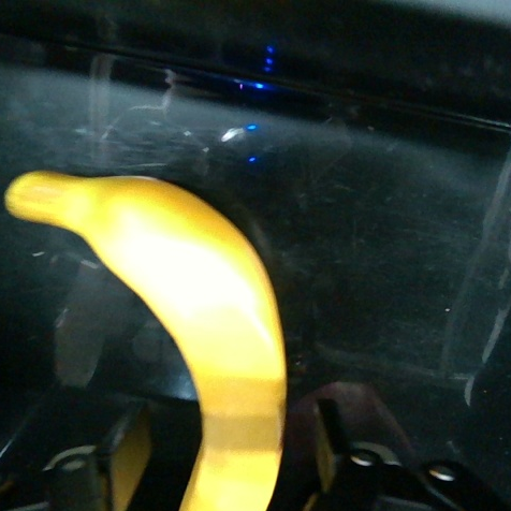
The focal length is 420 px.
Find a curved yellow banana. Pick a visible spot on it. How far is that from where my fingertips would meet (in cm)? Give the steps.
Where the fingertips would meet: pixel (232, 419), depth ~ 16.4 cm
Curved yellow banana: pixel (201, 311), depth ~ 13.4 cm
Ahead = object depth - fingertip depth = 13.4 - 16.4 = -3.0 cm
Right of the fingertips ~ -0.8 cm
Down from the fingertips ~ -4.6 cm
Distance = sqrt(ahead**2 + right**2 + down**2) = sqrt((-3.0)**2 + (-0.8)**2 + (-4.6)**2) = 5.5 cm
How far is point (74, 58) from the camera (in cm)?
13.4
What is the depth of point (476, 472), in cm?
20.1
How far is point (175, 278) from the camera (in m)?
0.131
